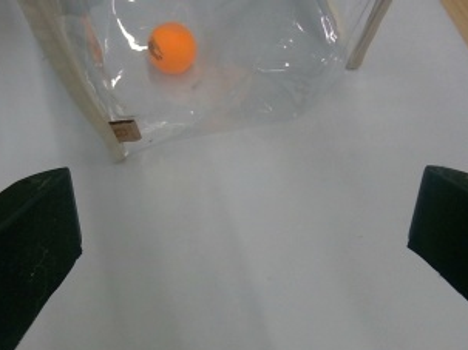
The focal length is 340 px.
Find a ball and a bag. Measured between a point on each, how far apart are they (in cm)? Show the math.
Ball: at (172, 48), depth: about 28.0 cm
Bag: at (249, 70), depth: about 29.8 cm
Gap across the image: about 6.7 cm
Depth gap = 29.8 - 28.0 = 1.8 cm
Total distance = sqrt(gap across the image^2 + depth gap^2) = sqrt(6.7^2 + 1.8^2) = 6.9 cm
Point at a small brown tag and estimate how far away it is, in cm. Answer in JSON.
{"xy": [125, 131], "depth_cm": 23.9}
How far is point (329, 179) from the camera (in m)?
0.276
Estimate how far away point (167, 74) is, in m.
0.298
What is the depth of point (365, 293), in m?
0.257
